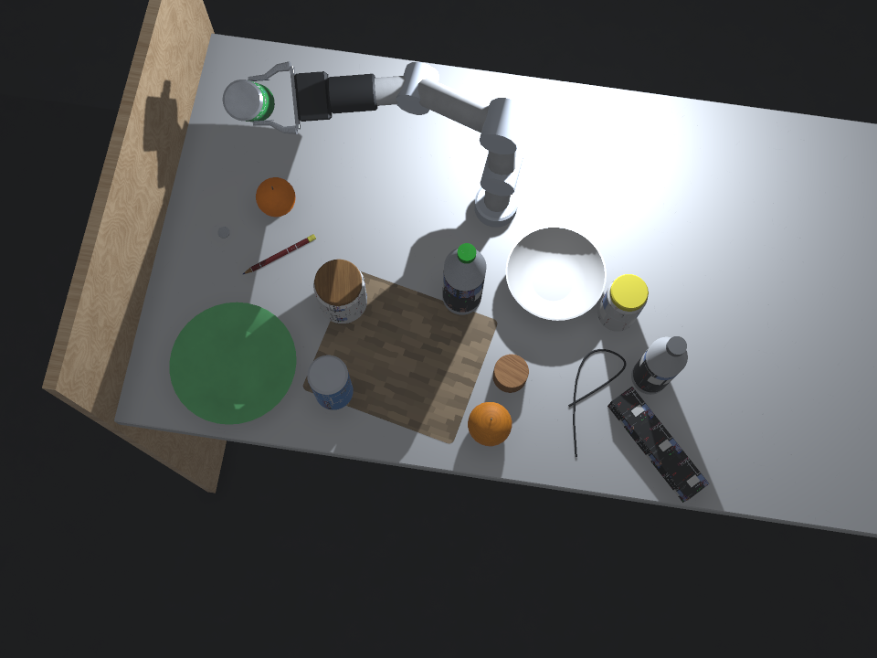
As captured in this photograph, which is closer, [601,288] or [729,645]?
[601,288]

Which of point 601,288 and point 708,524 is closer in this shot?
point 601,288

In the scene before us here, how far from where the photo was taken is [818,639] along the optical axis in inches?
93.56

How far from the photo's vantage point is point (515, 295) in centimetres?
169.0

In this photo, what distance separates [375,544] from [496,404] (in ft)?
3.110

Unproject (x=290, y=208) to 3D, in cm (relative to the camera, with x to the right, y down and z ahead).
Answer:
(-26.6, -21.6, 174.3)

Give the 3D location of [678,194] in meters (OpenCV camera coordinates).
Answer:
(0.445, -0.250, 1.795)

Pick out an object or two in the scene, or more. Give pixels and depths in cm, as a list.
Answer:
- box (658, 444): 161.8 cm
- bowl (555, 272): 174.1 cm

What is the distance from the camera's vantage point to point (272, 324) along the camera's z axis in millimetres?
1695

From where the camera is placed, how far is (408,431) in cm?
165.6

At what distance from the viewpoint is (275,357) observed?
168.4 cm

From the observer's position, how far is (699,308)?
1729mm

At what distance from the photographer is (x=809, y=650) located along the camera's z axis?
7.771 ft

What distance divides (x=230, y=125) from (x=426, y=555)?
117.9cm

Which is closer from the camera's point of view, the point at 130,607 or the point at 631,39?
the point at 130,607

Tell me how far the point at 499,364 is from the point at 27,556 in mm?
1447

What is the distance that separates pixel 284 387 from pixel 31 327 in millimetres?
1242

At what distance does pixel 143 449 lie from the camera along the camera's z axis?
1864 mm
